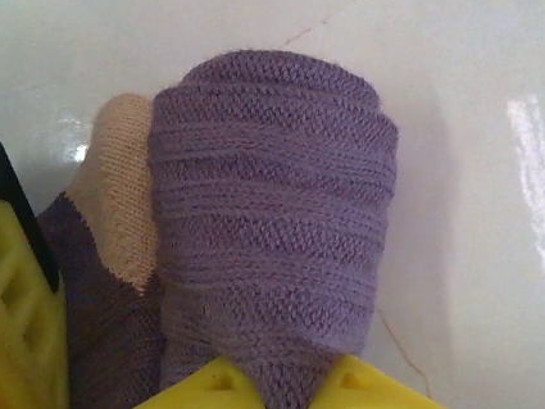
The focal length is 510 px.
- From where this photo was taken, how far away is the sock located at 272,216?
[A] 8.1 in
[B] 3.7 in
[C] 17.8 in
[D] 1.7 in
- [B] 3.7 in
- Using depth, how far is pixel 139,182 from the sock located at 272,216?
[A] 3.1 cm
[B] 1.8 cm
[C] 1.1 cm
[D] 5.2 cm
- [D] 5.2 cm
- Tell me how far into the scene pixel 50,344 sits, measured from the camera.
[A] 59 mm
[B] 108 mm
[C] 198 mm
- [B] 108 mm
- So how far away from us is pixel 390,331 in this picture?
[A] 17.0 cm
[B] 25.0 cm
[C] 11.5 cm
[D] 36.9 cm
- [C] 11.5 cm
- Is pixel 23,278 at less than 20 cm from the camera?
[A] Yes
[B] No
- [A] Yes
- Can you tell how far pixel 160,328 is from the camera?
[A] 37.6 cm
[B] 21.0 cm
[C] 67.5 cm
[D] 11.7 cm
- [D] 11.7 cm
